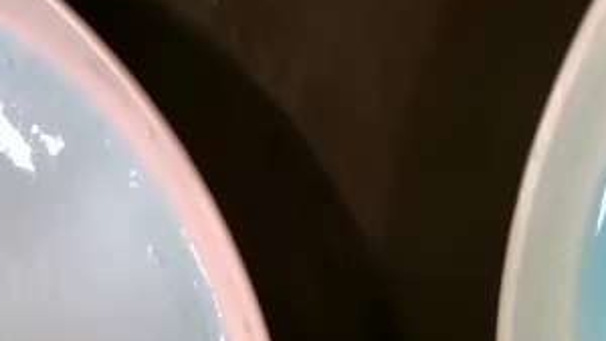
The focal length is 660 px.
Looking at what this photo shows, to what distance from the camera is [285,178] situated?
0.322ft

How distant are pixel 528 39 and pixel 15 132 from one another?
2.97 inches

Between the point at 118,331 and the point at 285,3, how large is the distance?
0.06 meters

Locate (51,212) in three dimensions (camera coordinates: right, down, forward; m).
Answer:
(-0.038, 0.007, 0.098)

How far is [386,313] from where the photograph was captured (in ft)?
0.32

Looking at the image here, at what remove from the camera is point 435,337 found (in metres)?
0.10

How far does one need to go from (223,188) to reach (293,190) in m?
0.01

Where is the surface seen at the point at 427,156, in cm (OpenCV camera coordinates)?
(1.8, -0.2, 9.5)

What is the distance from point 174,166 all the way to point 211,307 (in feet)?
0.07

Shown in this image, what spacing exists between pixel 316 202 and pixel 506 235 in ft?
0.09

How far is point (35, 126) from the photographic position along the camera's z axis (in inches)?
3.83

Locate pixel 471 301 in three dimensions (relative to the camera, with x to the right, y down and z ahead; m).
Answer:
(0.024, 0.019, 0.095)

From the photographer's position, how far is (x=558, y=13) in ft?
0.30

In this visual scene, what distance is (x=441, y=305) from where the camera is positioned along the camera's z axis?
0.10m

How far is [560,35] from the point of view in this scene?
0.09 meters

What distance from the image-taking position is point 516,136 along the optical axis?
0.305ft

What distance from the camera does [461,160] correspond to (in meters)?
0.09

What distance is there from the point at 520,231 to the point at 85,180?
0.207 ft
